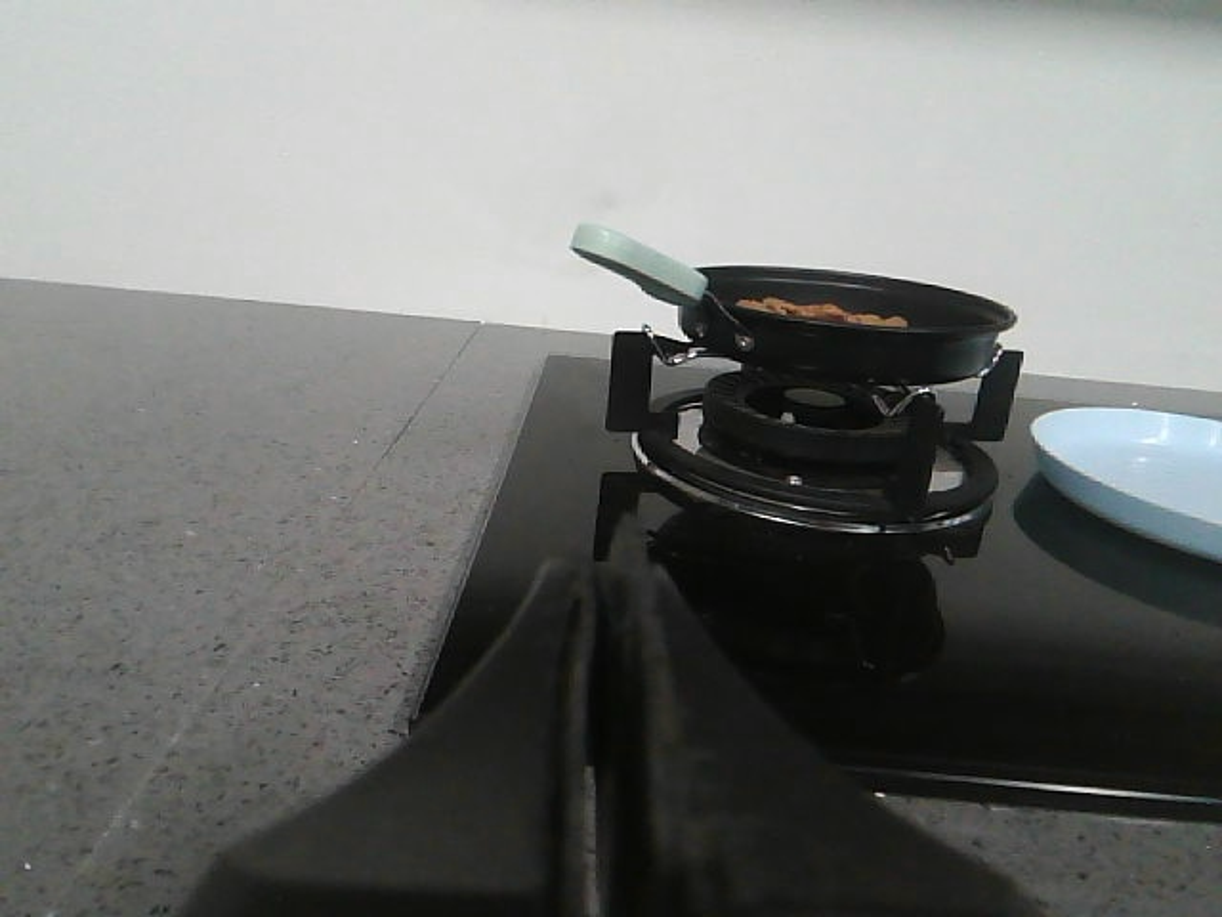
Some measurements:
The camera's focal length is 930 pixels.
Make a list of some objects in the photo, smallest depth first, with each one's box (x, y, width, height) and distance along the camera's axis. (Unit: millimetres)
black frying pan: [573, 225, 443, 159]; 391 mm
white plate: [1031, 409, 191, 153]; 500 mm
brown food: [737, 296, 172, 33]; 513 mm

